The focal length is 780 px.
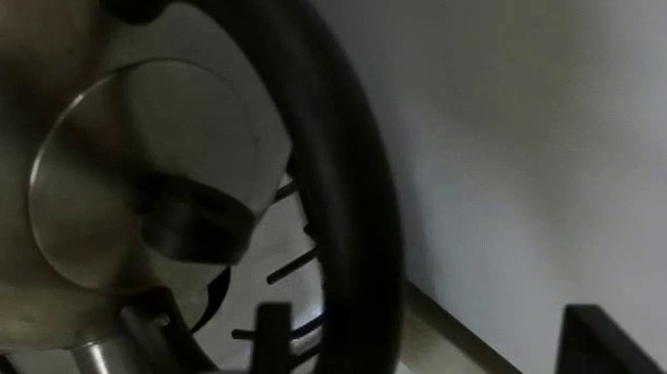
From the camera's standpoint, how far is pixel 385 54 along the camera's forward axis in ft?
1.923

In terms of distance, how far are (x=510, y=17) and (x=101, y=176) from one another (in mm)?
334

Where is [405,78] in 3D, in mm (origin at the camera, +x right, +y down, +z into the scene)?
(52, -78, 582)

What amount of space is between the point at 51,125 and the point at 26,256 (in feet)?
0.118

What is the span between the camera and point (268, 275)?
1.812 ft

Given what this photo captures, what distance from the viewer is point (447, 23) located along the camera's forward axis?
1.702ft

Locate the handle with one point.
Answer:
[345, 199]

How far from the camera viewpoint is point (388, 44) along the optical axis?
1.899ft

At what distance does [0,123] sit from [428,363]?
2.055 ft

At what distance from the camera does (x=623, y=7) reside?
1.342 ft

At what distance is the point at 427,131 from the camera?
0.594 m

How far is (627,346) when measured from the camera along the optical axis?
144 mm

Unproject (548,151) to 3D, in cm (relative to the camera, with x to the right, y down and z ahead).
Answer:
(13.1, -2.1, 49.5)

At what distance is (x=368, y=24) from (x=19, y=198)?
16.83 inches

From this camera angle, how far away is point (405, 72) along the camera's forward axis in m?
0.580

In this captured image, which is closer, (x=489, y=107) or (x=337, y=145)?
(x=337, y=145)

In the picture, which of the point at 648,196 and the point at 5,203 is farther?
the point at 648,196

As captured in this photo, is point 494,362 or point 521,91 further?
point 494,362
